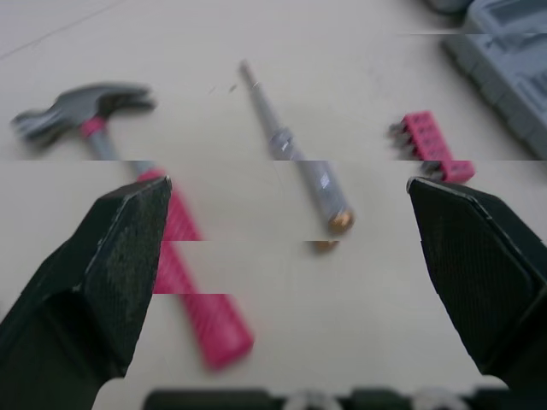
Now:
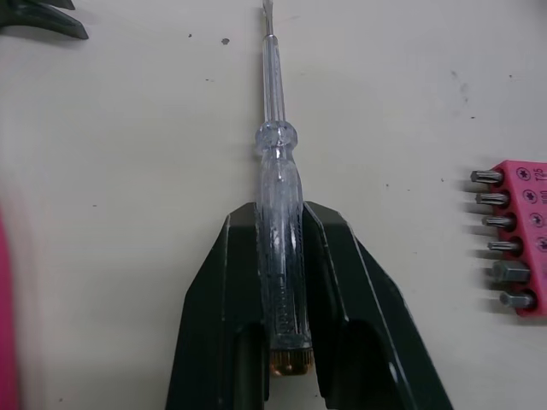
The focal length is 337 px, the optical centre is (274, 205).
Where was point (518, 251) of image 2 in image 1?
[422, 159]
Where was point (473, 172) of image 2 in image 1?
[390, 126]
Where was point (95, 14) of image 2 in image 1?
[156, 93]
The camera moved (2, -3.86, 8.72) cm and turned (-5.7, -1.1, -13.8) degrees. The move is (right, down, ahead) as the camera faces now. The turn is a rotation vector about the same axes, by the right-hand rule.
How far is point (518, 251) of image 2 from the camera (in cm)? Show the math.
Match in image 1: (422, 159)
Lens distortion: small
Without the rotation = (422, 159) rotated by (5.7, 1.1, 13.8) degrees = (443, 163)
Parallax in y = 163 - 251 = -88 px
Pixels from centre = 163 - 205 = -42 px
Depth = (focal length * move down - pixels from centre * move ahead) / parallax = (337 * (-3.86) - (-42) * 8.72) / (-88) = (-1300.82 - (-366.24)) / (-88) = -934.58 / (-88) = 10.6 cm
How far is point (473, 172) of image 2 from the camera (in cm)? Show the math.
Match in image 1: (390, 126)
Lens distortion: small
Without the rotation = (390, 126) rotated by (5.7, 1.1, 13.8) degrees = (420, 121)
Parallax in x = 420 - 473 = -53 px
Pixels from centre = 420 - 274 = 146 px
Depth = (focal length * move right - pixels from centre * move ahead) / parallax = (337 * 2 - 146 * 8.72) / (-53) = (674 - 1273.12) / (-53) = -599.12 / (-53) = 11.3 cm
